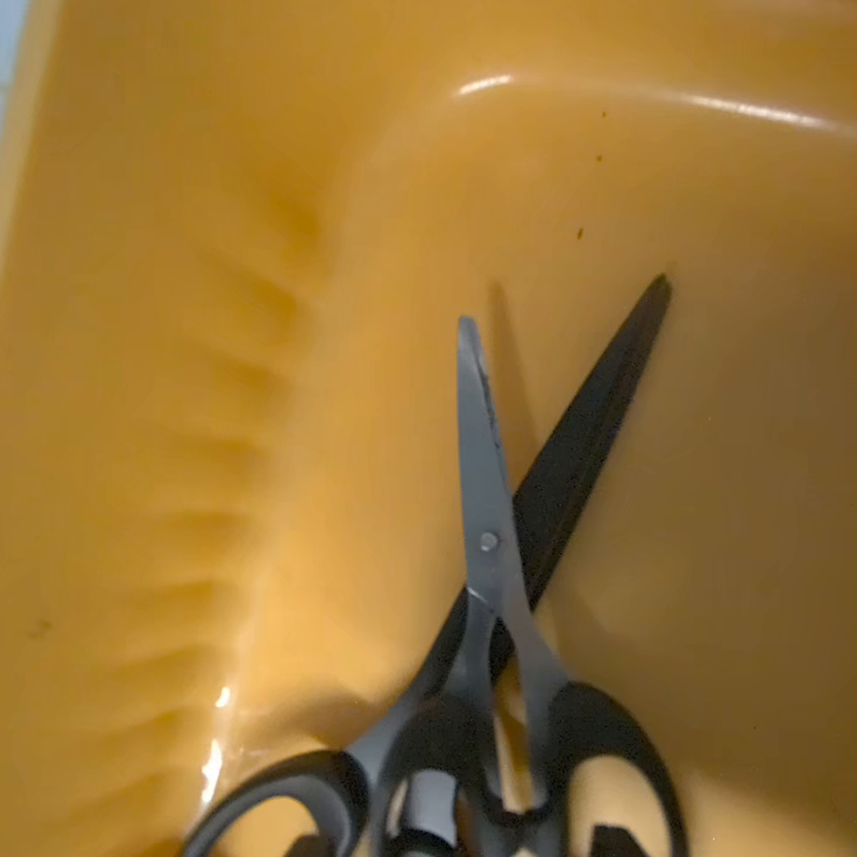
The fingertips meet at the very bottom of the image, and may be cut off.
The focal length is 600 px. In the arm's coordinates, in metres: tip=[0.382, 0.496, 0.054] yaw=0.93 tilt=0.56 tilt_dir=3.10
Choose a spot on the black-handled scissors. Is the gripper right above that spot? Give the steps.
Black-handled scissors: pixel (328, 781)
Going straight down, the gripper lands at: (477, 799)
Offset right in the image ≈ -0.031 m
Offset up in the image ≈ -0.001 m
Image right, in the arm's axes = (cos(yaw), sin(yaw)) = (cos(0.93), sin(0.93)) = (0.598, 0.802)
Image up, in the arm's axes = (-sin(yaw), cos(yaw)) = (-0.802, 0.598)
Move = offset right × image right + offset up × image up = -0.031 × (0.598, 0.802) + (-0.001) × (-0.802, 0.598) = (-0.018, -0.025) m
Goal = tip + move = (0.382, 0.496) + (-0.018, -0.025) = (0.364, 0.471) m
Distance to move = √((-0.018)² + (-0.025)²) = 0.031 m
Lined up (within 0.02 m)? 0.031 ≥ 0.02, so no
